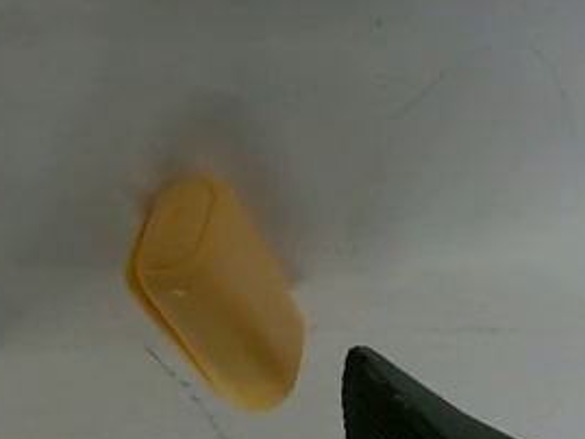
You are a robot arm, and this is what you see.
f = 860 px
- camera depth of the spot at (9, 318) (cm): 14.6
- the spot at (44, 222) to the spot at (425, 201) dist (cm): 7.0
- more distant: the spot at (44, 222) or the spot at (425, 201): spot at (425, 201)
- front-most of the spot at (359, 253), the spot at (196, 298): spot at (196, 298)
